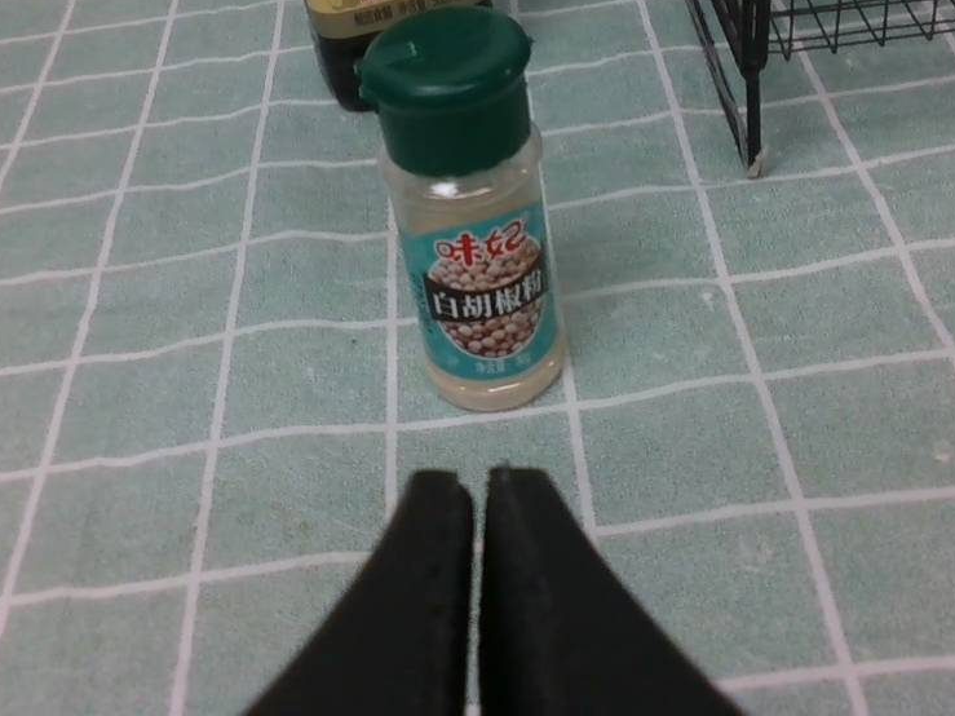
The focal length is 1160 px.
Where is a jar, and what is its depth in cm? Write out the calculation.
Location: (471, 211)
Endpoints: (396, 217), (542, 201)
Apparent size = √((542 − 396)² + (217 − 201)²) = 147 px
True size ≈ 3.5 cm
Distance = focal length × true size / apparent size = 1160 × 3.5 / 147 = 27.6 cm
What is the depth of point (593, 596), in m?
0.09
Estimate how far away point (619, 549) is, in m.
0.27
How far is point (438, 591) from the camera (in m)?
0.09
